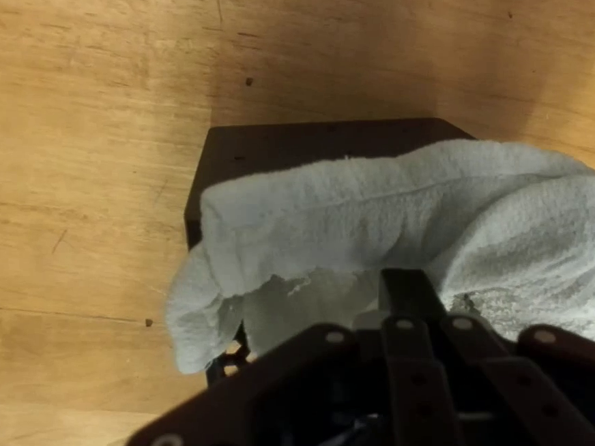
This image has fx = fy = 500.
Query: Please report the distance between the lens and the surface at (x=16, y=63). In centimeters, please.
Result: 26.4 cm
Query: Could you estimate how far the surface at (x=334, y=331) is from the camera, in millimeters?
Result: 114 mm
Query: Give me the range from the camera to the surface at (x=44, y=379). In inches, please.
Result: 13.5 in
